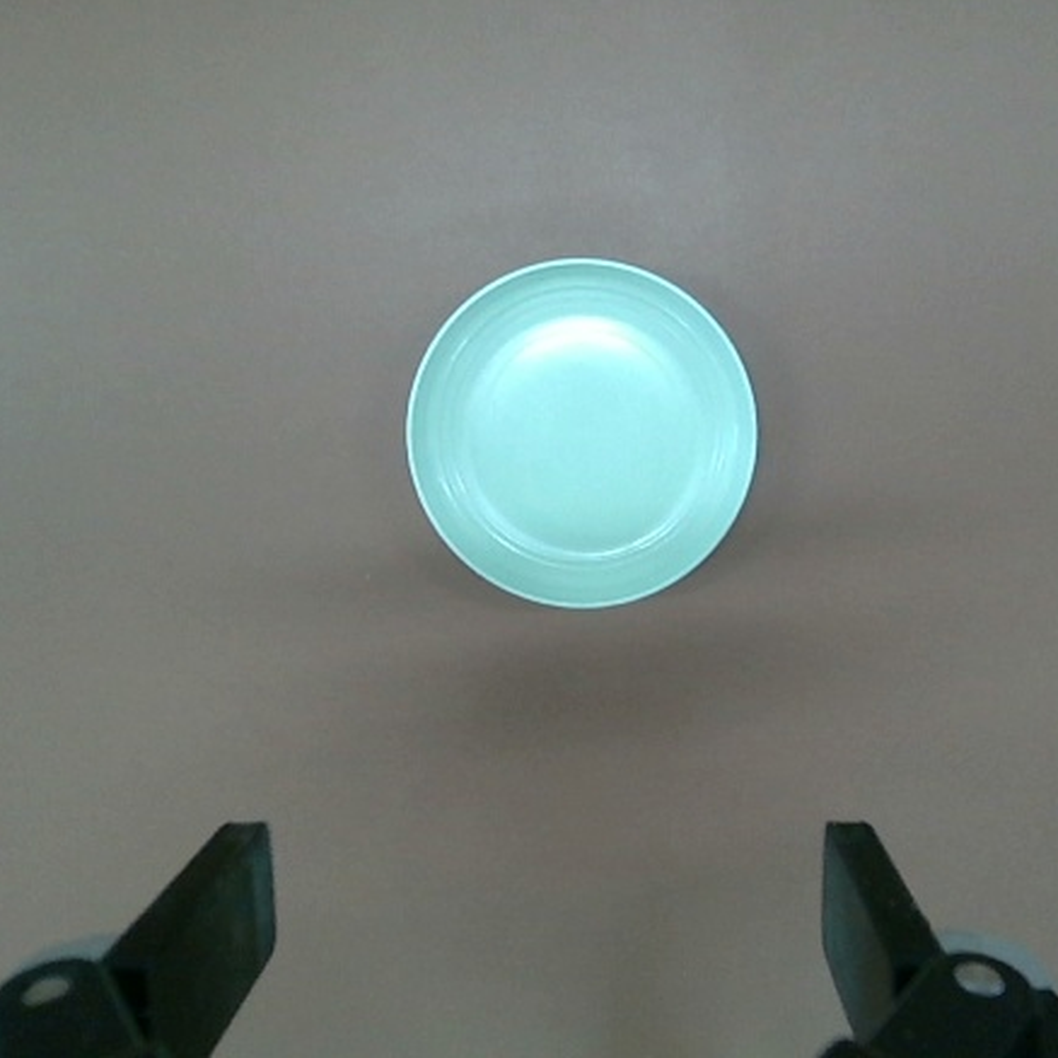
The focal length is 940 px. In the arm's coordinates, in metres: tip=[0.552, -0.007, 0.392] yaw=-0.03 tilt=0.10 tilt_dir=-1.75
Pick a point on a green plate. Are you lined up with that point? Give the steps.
Green plate: at (583, 433)
Going straight down, the gripper lands at: (601, 472)
Offset right in the picture ~ -0.010 m
Offset up in the picture ~ 0.024 m
Picture right, in the arm's axes = (cos(yaw), sin(yaw)) = (cos(-0.03), sin(-0.03)) = (1.000, -0.030)
Picture up, in the arm's axes = (-sin(yaw), cos(yaw)) = (0.030, 1.000)
Move = offset right * picture right + offset up * picture up = -0.010 * (1.000, -0.030) + 0.024 * (0.030, 1.000) = (-0.009, 0.024) m
New position = tip + move = (0.552, -0.007) + (-0.009, 0.024) = (0.543, 0.017) m
Distance to move = sqrt((-0.009)**2 + 0.024**2) = 0.026 m
Lined up (within 0.02 m)? 0.026 >= 0.02, so no
